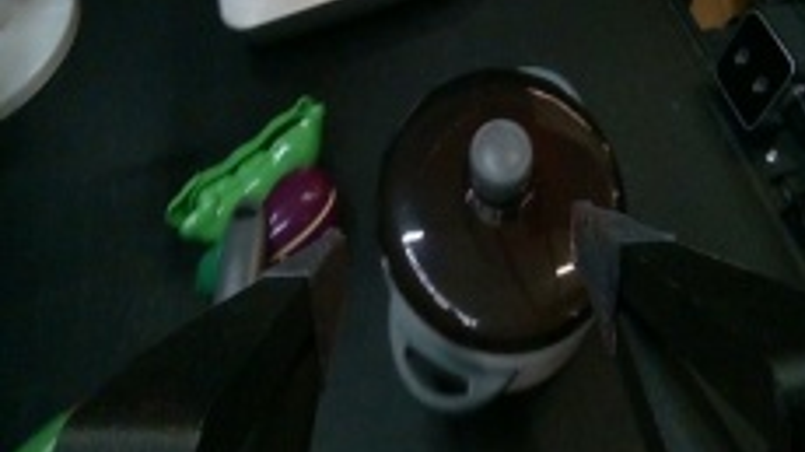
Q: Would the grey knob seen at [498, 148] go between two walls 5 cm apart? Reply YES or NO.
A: YES.
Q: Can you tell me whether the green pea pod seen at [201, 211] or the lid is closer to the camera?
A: lid
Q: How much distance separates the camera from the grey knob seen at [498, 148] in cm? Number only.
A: 23.7
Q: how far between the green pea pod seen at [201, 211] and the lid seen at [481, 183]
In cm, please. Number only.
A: 16.5
